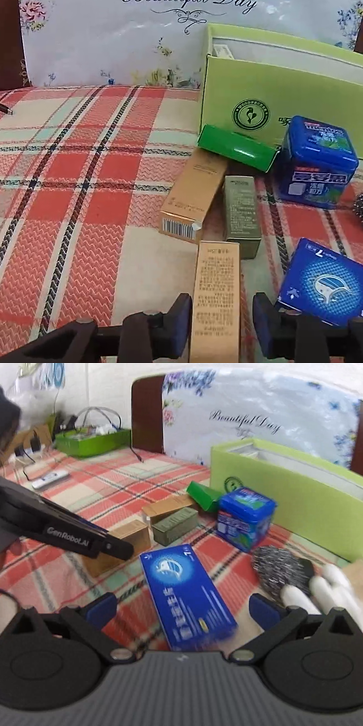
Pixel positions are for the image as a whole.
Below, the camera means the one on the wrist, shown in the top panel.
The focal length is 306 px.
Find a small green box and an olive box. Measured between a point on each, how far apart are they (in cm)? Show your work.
Small green box: at (236, 147), depth ≈ 23.1 cm
Olive box: at (242, 211), depth ≈ 20.6 cm
Offset in the image plane ≈ 5.1 cm
Depth offset = 23.1 - 20.6 = 2.5 cm
Distance = √(offset in the image plane² + depth offset²) = √(5.1² + 2.5²) = 5.7 cm
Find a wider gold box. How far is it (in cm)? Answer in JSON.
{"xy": [193, 194], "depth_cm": 21.0}
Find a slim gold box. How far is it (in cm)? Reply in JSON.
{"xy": [217, 309], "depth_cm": 13.7}
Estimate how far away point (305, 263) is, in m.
0.187
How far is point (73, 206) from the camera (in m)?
0.216
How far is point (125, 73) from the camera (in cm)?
38.3
